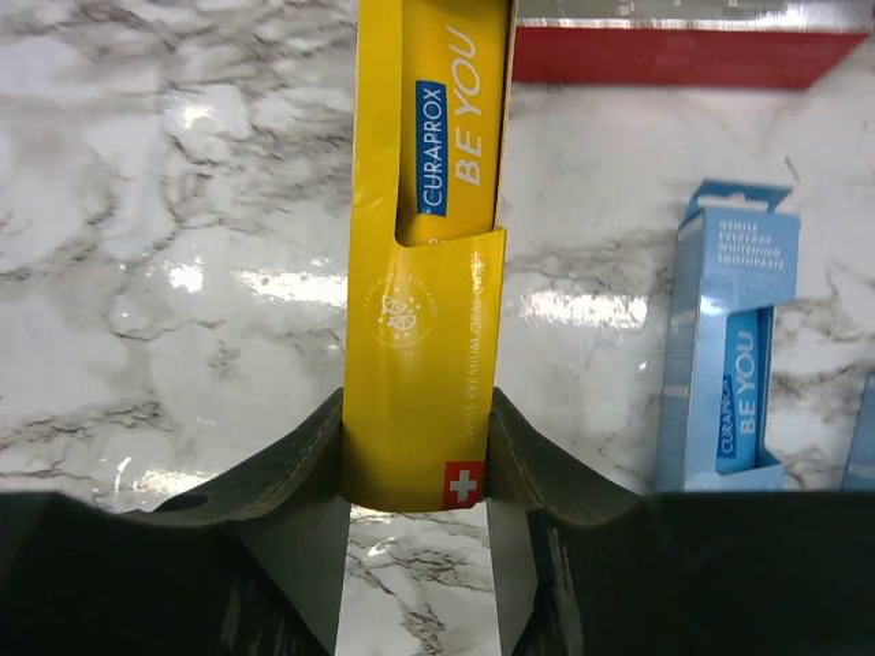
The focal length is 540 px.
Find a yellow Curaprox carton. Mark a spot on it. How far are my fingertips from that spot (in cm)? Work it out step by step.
Where the fingertips would meet: pixel (419, 402), depth ≈ 14.9 cm
Yellow Curaprox carton: pixel (427, 249), depth ≈ 11.8 cm
Forward = object depth - fingertip depth = 11.8 - 14.9 = -3.1 cm
Right of the fingertips ≈ 0.3 cm
Down from the fingertips ≈ -3.7 cm
Straight-line distance = √(forward² + right² + down²) = √((-3.1)² + 0.3² + (-3.7)²) = 4.8 cm
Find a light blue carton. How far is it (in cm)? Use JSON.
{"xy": [736, 253], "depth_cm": 20.5}
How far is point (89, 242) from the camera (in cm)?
25.7
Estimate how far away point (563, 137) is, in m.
0.247
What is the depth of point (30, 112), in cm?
26.4
